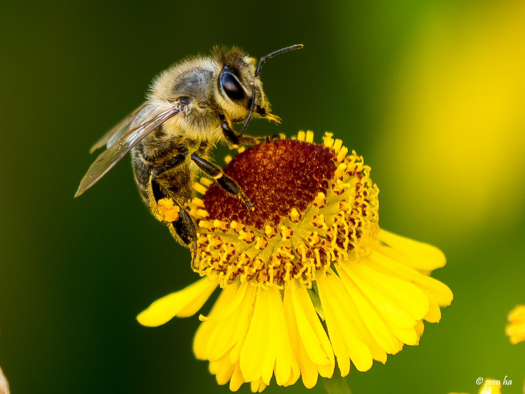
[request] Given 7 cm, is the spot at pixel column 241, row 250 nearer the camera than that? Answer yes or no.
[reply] yes
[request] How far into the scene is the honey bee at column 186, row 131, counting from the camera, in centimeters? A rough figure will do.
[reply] 5
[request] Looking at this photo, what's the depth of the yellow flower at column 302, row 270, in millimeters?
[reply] 51
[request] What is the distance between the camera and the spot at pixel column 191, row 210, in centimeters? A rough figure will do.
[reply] 5
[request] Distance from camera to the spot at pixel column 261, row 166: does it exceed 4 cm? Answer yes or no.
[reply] yes
